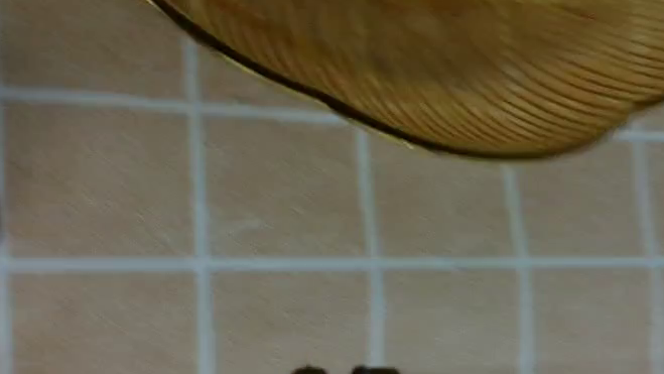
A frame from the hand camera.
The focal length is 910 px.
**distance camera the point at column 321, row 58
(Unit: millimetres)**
235 millimetres.

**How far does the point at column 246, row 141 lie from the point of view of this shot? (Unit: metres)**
0.234 metres.

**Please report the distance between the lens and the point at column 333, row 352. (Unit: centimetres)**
23.7 centimetres.

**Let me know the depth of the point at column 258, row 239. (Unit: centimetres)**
23.3 centimetres.

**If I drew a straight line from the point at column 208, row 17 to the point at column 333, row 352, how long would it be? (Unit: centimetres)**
9.1 centimetres.

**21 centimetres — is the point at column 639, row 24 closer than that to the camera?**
No.

